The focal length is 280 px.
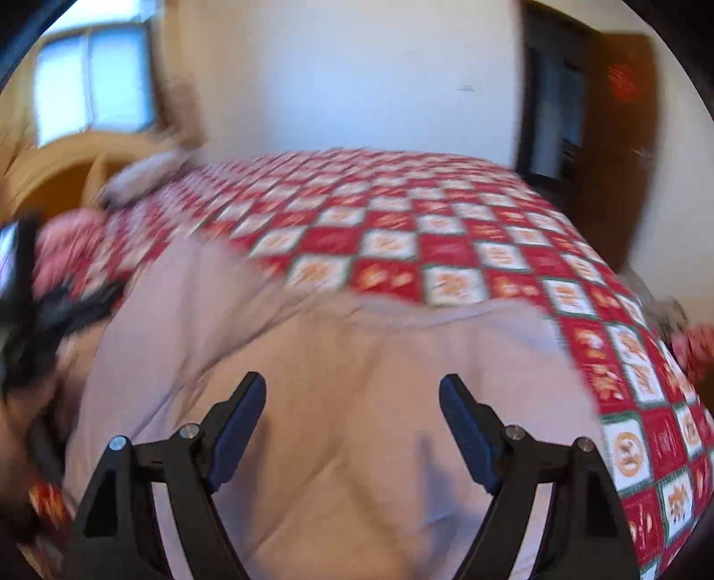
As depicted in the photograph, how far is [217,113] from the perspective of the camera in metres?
1.583

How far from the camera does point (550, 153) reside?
8.584ft

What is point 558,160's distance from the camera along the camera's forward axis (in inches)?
103.77

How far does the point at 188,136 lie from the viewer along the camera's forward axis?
4.682 ft

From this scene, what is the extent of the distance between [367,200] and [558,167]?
403.9 cm

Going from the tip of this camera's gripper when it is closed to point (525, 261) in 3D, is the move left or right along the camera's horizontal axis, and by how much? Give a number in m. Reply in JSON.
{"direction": "right", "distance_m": 0.299}

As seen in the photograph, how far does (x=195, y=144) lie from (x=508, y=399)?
7.146 ft

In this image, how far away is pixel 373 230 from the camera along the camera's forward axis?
1.559 ft

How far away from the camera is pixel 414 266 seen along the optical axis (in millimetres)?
394

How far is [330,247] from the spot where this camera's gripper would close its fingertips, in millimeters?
335

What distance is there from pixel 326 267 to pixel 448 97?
1.958 meters

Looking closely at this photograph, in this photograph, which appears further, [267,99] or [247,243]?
[267,99]

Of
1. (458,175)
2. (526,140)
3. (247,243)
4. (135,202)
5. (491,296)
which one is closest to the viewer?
(491,296)

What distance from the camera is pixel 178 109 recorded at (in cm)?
124.8

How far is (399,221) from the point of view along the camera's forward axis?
507 mm

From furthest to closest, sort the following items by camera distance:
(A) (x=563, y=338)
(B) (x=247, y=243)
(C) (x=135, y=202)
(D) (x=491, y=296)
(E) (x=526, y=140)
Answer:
(E) (x=526, y=140), (C) (x=135, y=202), (B) (x=247, y=243), (D) (x=491, y=296), (A) (x=563, y=338)

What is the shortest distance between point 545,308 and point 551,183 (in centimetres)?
391.9

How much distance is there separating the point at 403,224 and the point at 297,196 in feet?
0.997

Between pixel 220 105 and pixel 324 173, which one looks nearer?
pixel 324 173

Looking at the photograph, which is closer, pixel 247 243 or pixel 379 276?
pixel 379 276

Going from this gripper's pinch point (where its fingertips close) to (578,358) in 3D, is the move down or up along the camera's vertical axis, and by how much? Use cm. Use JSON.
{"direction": "down", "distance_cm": 2.9}

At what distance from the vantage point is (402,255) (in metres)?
0.414

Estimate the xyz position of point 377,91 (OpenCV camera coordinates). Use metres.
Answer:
(0.204, -1.522, 1.517)

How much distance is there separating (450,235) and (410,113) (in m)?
1.723

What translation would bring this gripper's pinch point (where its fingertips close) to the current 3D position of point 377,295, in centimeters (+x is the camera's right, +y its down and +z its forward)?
(3.6, -4.8, 22.2)

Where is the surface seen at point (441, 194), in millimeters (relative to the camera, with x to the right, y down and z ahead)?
(237, -279, 631)

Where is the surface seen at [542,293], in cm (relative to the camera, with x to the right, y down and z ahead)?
(28.6, -1.6, 33.0)
